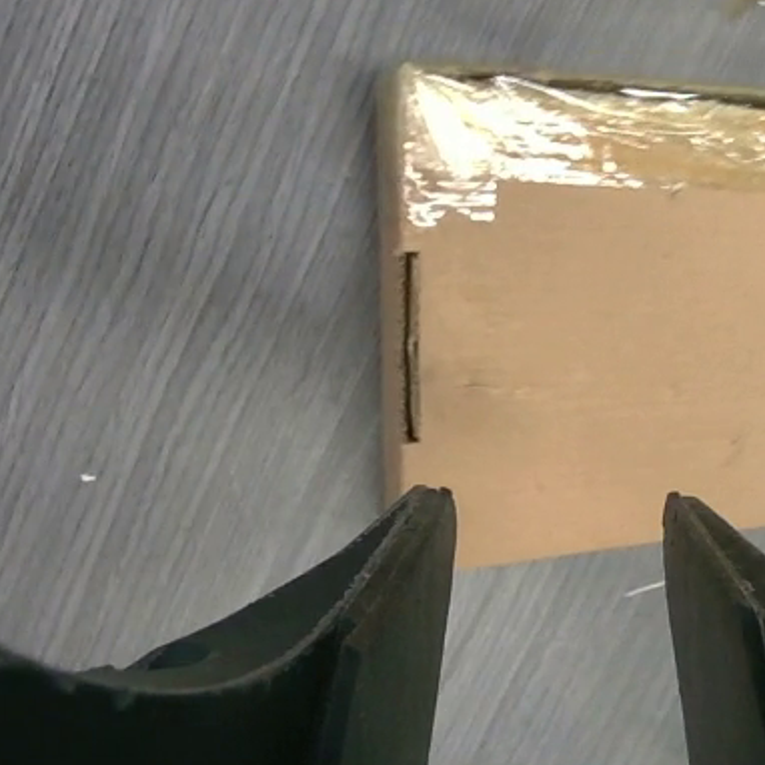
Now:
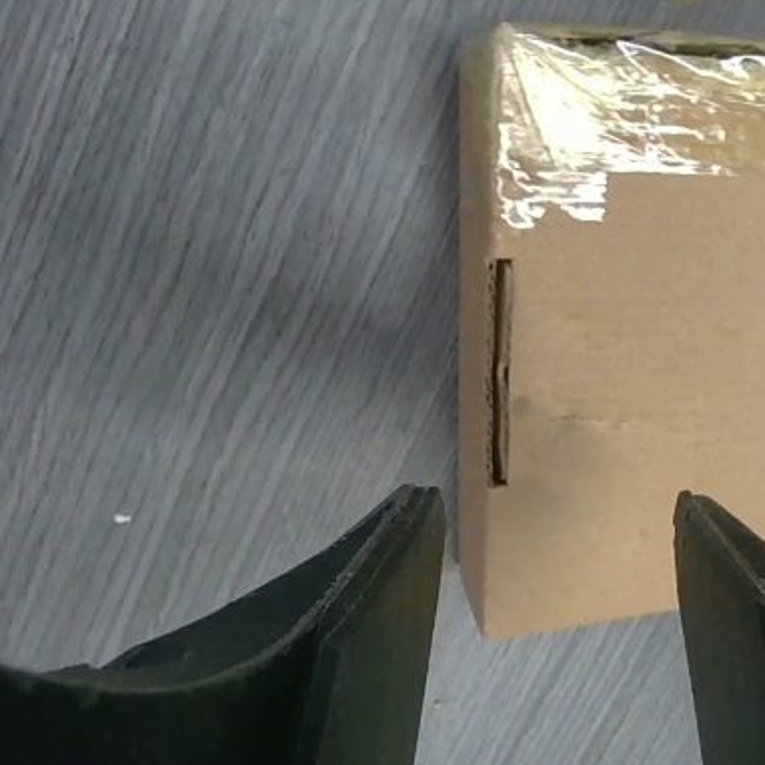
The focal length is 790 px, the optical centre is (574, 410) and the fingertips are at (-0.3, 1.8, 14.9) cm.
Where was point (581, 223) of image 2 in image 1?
[475, 223]
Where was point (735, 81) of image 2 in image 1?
[599, 109]
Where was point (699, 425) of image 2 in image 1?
[583, 393]
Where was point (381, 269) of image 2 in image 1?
[313, 263]
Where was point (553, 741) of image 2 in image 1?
[474, 686]
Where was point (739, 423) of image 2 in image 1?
[618, 392]
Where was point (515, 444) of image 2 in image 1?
[425, 407]
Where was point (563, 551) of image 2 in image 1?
[470, 501]
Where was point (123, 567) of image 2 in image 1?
[88, 521]
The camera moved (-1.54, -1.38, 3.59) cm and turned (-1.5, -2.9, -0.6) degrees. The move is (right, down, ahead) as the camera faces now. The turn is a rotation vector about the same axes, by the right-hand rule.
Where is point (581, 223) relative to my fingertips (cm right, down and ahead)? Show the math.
In image 1: (475, 223)
Lens distortion: small
Without the rotation = (475, 223) rotated by (1.5, 2.9, 0.6) degrees = (517, 201)
Parallax in x = 517 - 581 = -64 px
Pixels from centre = 517 - 574 = -57 px
Depth = (focal length × move right - pixels from centre × move ahead) / parallax = (790 × (-1.54) - (-57) × 3.59) / (-64) = (-1216.6 - (-204.63)) / (-64) = -1011.97 / (-64) = 15.8 cm
Right of the camera = (x - centre x) × depth / focal length = (581 - 574) × 15.8 / 790 = 0.1 cm
Down from the camera = (y - centre y) × depth / focal length = (223 - 410) × 15.8 / 790 = -3.7 cm
Offset = (right, down, depth) - fingertips = (0.1, -3.7, 15.8) - (-0.3, 1.8, 14.9) = (0.4, -5.5, 0.9) cm
Between the fingers? no
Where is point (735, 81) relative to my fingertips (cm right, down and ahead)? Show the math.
In image 1: (599, 109)
Lens distortion: small
Without the rotation = (599, 109) rotated by (1.5, 2.9, 0.6) degrees = (643, 85)
Parallax in x = 643 - 735 = -92 px
Pixels from centre = 643 - 574 = 69 px
Depth = (focal length × move right - pixels from centre × move ahead) / parallax = (790 × (-1.54) - 69 × 3.59) / (-92) = (-1216.6 - 247.71) / (-92) = -1464.31 / (-92) = 15.9 cm
Right of the camera = (x - centre x) × depth / focal length = (735 - 574) × 15.9 / 790 = 3.2 cm
Down from the camera = (y - centre y) × depth / focal length = (81 - 410) × 15.9 / 790 = -6.6 cm
Offset = (right, down, depth) - fingertips = (3.2, -6.6, 15.9) - (-0.3, 1.8, 14.9) = (3.5, -8.4, 1.0) cm
Between the fingers? no
